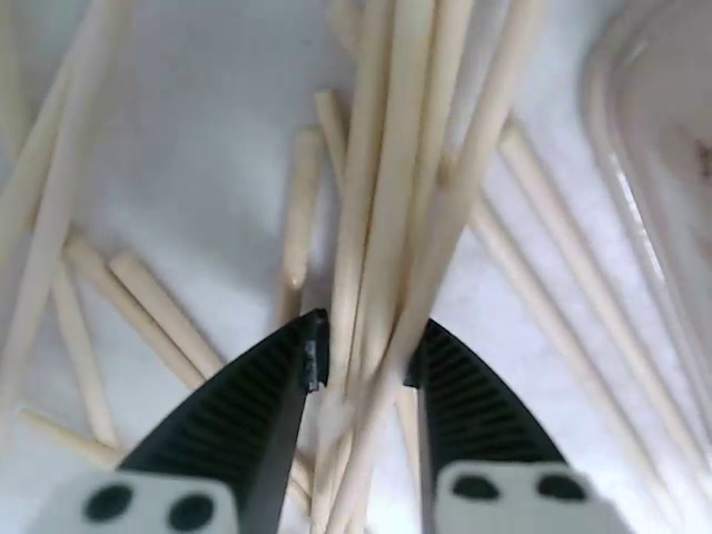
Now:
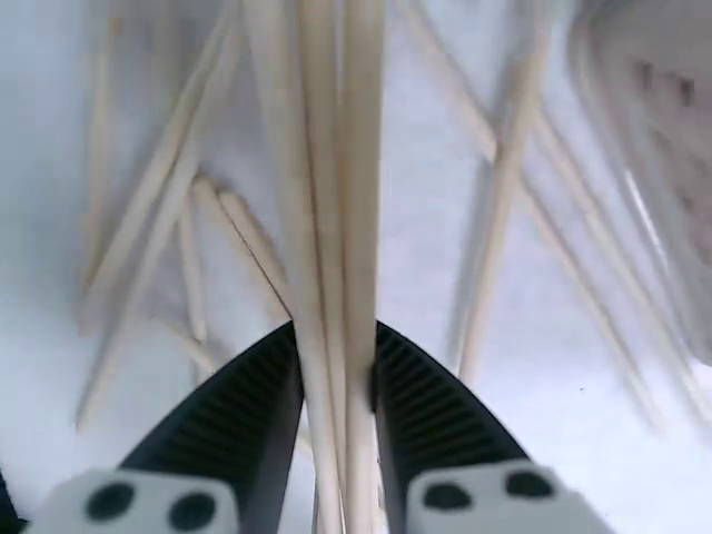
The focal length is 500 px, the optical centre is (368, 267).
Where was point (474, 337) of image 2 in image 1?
hidden
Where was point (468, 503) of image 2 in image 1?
on the gripper
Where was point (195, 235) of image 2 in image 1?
[79, 306]
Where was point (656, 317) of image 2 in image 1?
[676, 413]
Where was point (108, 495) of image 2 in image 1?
on the gripper
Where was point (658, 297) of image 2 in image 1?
[679, 391]
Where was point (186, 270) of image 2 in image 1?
[74, 347]
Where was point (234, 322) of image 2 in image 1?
[143, 405]
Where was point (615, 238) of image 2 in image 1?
[630, 323]
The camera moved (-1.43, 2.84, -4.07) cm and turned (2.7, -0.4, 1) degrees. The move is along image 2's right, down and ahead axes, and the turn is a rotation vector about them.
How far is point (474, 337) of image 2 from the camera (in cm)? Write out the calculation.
In image 1: hidden, so can't triangulate
Depth ~ 18.8 cm
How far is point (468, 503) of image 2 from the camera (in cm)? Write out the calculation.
In image 1: it moves with the camera, so can't triangulate
Depth ~ 7.4 cm
